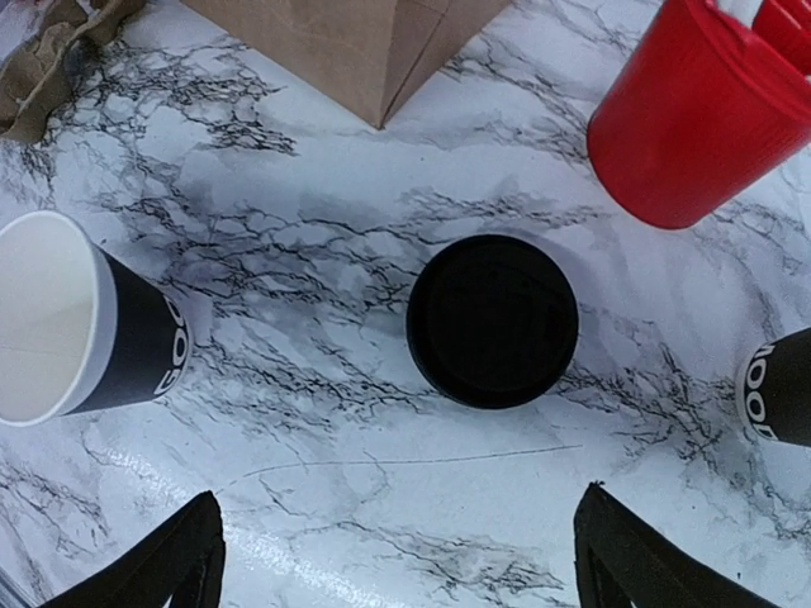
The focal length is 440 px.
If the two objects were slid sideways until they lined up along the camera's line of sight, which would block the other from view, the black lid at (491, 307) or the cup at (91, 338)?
the cup
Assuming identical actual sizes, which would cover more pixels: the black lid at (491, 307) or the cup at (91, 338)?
the cup
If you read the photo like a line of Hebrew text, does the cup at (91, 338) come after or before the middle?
after
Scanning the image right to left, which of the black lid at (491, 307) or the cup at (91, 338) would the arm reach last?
the cup
